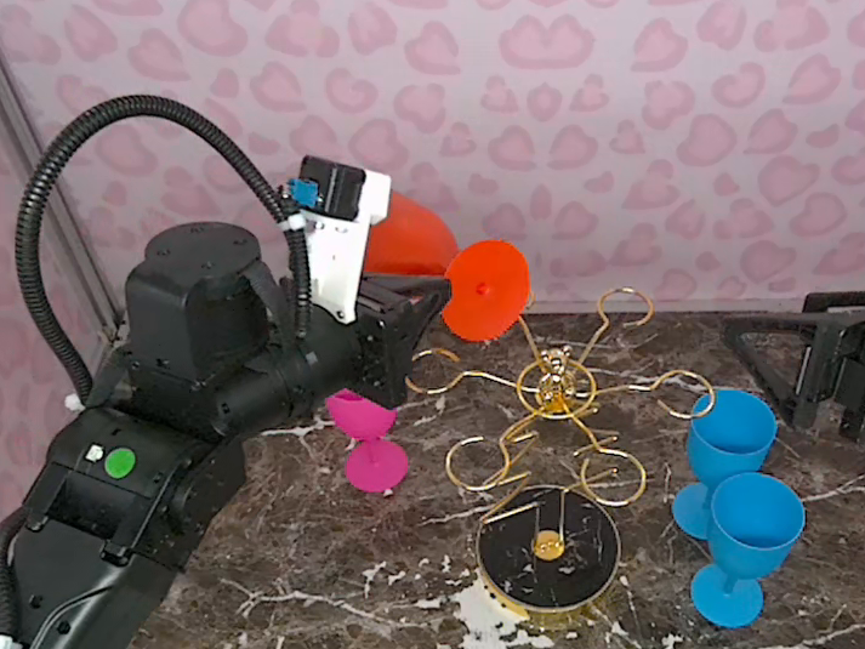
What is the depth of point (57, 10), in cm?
94.0
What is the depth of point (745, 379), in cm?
115.5
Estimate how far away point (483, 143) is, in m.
1.081
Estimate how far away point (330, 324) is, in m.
0.543
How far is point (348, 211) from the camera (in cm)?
52.9
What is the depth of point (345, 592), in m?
0.968
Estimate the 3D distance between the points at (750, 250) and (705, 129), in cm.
20.5
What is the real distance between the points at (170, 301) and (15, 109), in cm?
73.2
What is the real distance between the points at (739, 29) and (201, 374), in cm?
75.5
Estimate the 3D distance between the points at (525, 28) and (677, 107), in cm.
19.9
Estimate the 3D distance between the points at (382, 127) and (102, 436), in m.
0.692
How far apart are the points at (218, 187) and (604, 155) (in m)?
0.474
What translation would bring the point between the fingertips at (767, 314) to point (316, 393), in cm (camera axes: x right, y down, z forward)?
-27.7, 4.9, -3.3
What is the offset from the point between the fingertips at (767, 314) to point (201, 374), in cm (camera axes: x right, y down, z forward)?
-32.0, 3.9, -10.9
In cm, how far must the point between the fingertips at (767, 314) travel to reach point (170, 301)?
35.4
